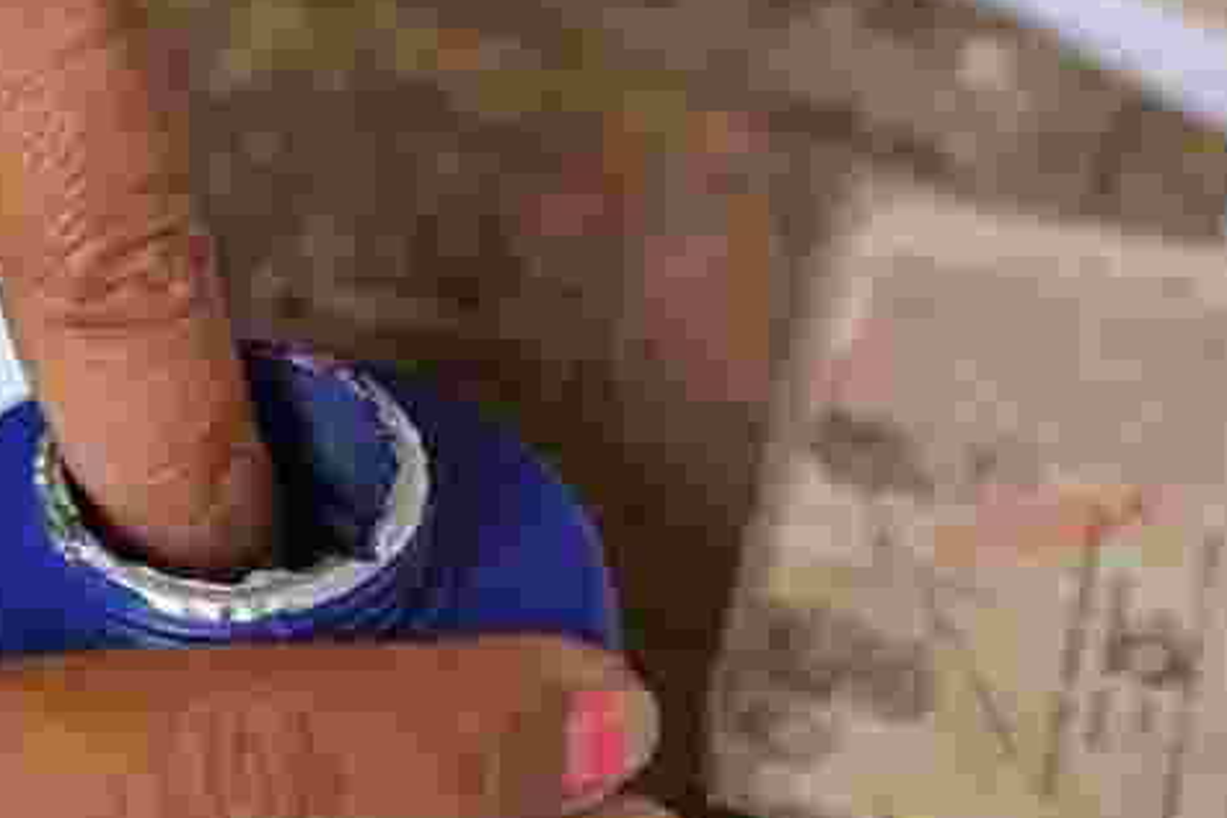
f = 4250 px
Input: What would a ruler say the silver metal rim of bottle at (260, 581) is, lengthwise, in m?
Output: 0.030 metres
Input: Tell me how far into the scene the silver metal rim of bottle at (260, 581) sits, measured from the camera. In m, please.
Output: 0.347 metres
